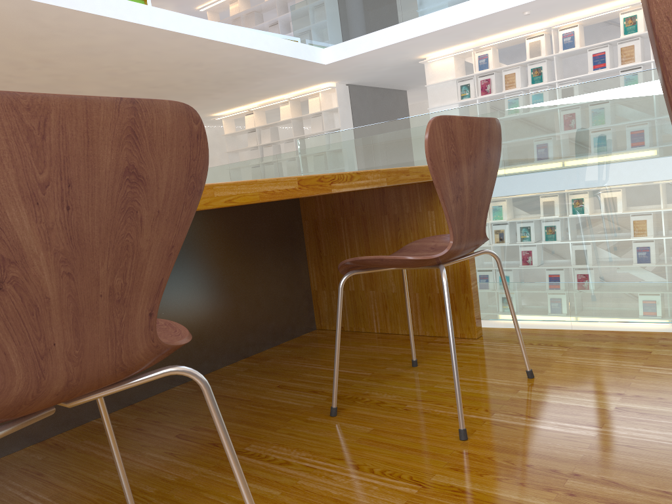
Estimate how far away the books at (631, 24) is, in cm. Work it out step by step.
Edge pixels: (630, 15), (630, 34)
Actual size ≈ 21.5 cm
Apparent size = 34 − 15 = 19 px
Focal length ≈ 580 px
Distance = focal length × actual size / apparent size = 580 × 21.5 / 19 = 656.3 cm
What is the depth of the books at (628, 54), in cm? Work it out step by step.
Edge pixels: (627, 46), (627, 64)
Actual size ≈ 21.5 cm
Apparent size = 64 − 46 = 18 px
Distance = focal length × actual size / apparent size = 580 × 21.5 / 18 = 692.8 cm
